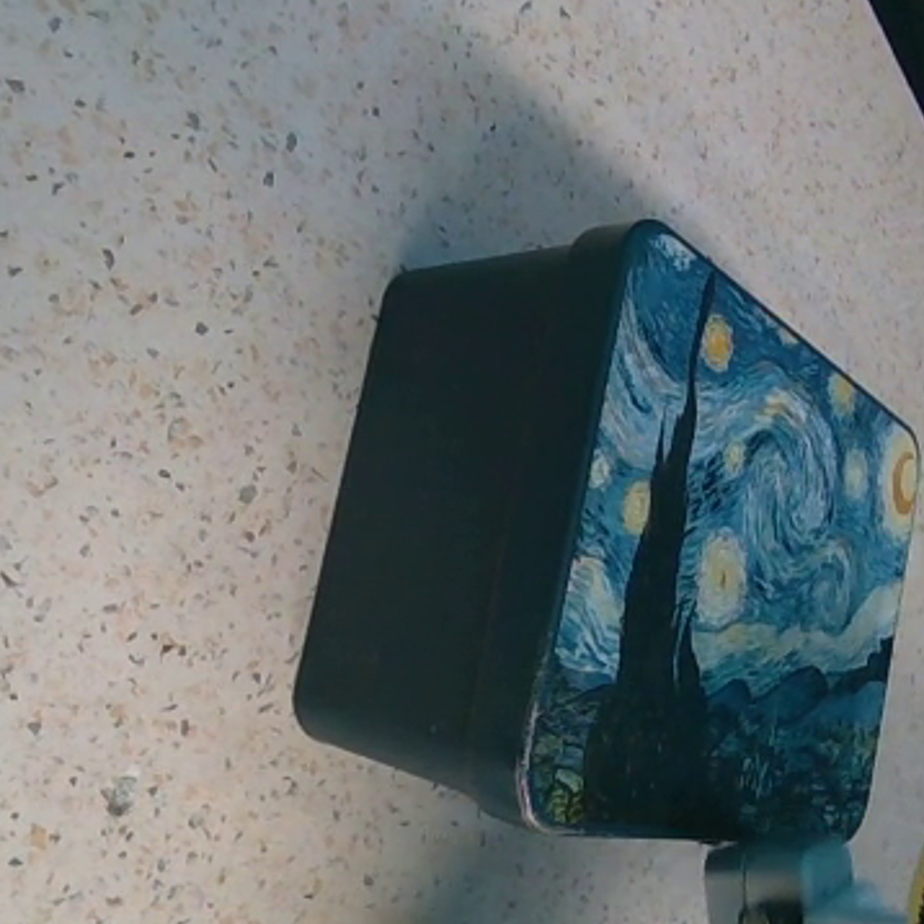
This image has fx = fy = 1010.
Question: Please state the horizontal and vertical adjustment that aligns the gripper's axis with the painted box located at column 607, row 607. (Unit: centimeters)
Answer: right by 4.0 cm / down by 4.1 cm

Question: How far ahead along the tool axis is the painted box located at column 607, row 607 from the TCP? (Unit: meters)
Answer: 0.106 m

